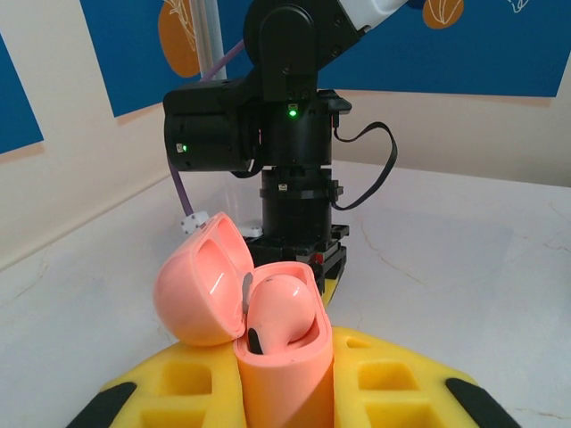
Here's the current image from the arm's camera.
(1) Tell me how far into the scene the seated earbud seen at [284, 308] sits, measured from the camera. Report lengths in mm. Answer in a sentence.
Solution: The depth of the seated earbud seen at [284, 308] is 75 mm.
(2) distance from camera to the spot at [304, 358], in mm? Answer in a sentence.
Solution: In this image, the depth of the spot at [304, 358] is roughly 66 mm.
(3) I wonder if the spot at [242, 342] is further away from the camera than the spot at [235, 22].
Solution: No
(4) Is the spot at [396, 120] nearer the camera than the lid seen at [201, 281], or is it the reverse? Answer in a sentence.
Solution: For the spot at [396, 120] versus the lid seen at [201, 281], closer to the camera is the lid seen at [201, 281].
(5) How much distance separates the camera from the spot at [160, 121], in mm? Answer in a sentence.
Solution: Measured from the camera, the spot at [160, 121] is 688 mm away.
(6) What's the depth of the spot at [493, 98] in this frame, in mm? Answer in a sentence.
Solution: The distance between the lens and the spot at [493, 98] is 592 mm.
(7) Camera-to-spot at [368, 228] range, in mm? Answer in a sentence.
Solution: The estimated depth of the spot at [368, 228] from the camera is 481 mm.
(8) What distance separates the seated earbud seen at [284, 308] from the lid seen at [201, 281], in mm? Answer in a sentence.
Solution: The real-world distance between the seated earbud seen at [284, 308] and the lid seen at [201, 281] is approximately 19 mm.
